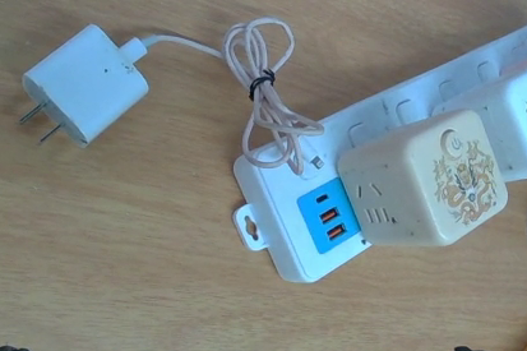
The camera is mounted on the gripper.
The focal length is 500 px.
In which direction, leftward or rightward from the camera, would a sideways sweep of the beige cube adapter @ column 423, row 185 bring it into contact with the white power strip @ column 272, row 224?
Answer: leftward
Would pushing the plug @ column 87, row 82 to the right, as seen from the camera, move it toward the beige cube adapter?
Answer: yes
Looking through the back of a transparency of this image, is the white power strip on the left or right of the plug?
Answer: left
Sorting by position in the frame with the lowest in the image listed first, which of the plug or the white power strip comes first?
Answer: the white power strip
